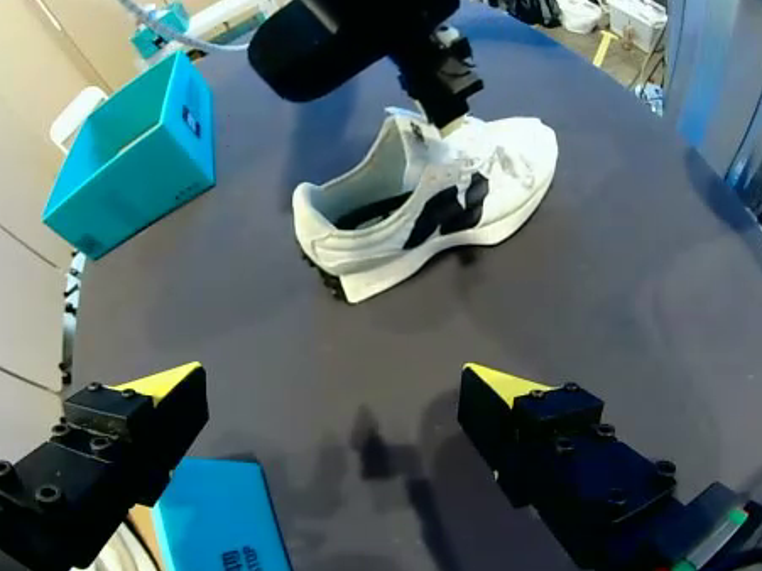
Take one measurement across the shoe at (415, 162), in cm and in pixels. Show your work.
Actual size: about 13.8 cm
Endpoints: (393, 110), (451, 247)
Apparent size = sqrt((451 - 393)^2 + (247 - 110)^2) = 149 px
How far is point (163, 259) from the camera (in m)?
0.492
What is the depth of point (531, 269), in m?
0.304
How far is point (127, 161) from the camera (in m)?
0.451
